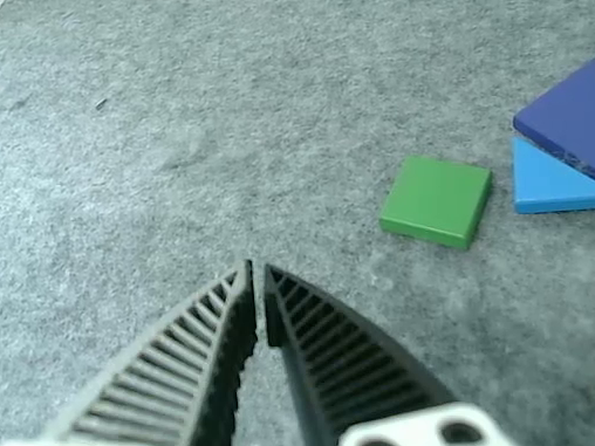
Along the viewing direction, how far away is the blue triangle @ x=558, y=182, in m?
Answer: 0.201 m
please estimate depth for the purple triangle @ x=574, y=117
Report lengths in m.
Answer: 0.215 m
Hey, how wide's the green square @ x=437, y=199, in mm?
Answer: 35 mm
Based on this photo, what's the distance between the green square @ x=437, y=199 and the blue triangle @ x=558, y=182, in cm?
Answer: 4.5 cm
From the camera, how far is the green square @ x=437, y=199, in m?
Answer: 0.205 m
